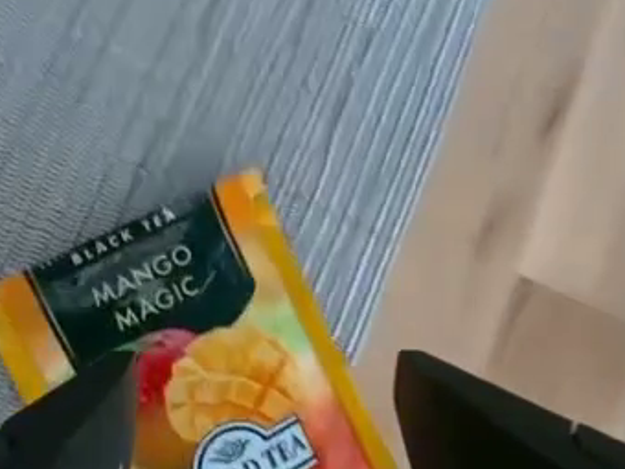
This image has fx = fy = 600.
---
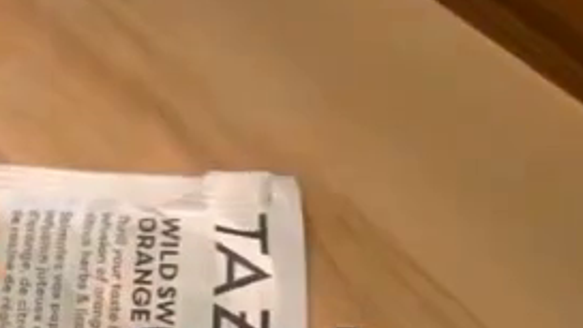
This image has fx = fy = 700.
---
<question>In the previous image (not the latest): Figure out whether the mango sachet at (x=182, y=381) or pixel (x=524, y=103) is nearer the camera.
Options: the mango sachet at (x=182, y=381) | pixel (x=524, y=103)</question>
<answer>the mango sachet at (x=182, y=381)</answer>
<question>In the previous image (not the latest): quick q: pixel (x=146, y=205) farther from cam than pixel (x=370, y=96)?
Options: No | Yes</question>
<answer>No</answer>
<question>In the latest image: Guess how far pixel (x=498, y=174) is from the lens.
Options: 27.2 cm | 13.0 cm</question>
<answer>13.0 cm</answer>
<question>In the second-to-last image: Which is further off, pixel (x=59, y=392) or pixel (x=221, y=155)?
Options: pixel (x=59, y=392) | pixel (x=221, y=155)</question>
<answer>pixel (x=221, y=155)</answer>
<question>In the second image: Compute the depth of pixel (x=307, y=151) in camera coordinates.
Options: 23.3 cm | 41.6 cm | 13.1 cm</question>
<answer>13.1 cm</answer>
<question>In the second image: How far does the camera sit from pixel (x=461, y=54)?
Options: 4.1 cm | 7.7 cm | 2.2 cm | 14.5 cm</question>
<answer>14.5 cm</answer>
